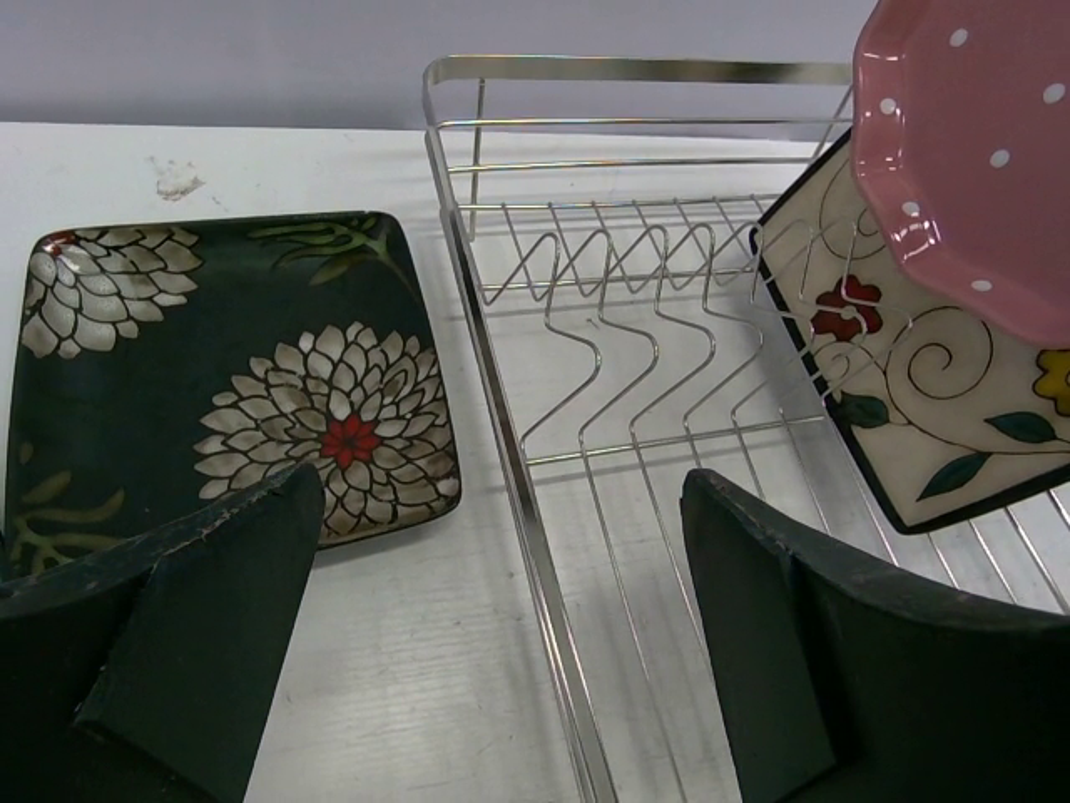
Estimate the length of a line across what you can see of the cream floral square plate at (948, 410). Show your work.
True span ≈ 21.5 cm
Edges: (823, 155), (1015, 501)
Span in the image = √((1015 − 823)² + (501 − 155)²) = 396 px
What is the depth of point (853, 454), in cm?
35.9
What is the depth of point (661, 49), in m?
0.450
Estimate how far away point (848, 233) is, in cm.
36.9
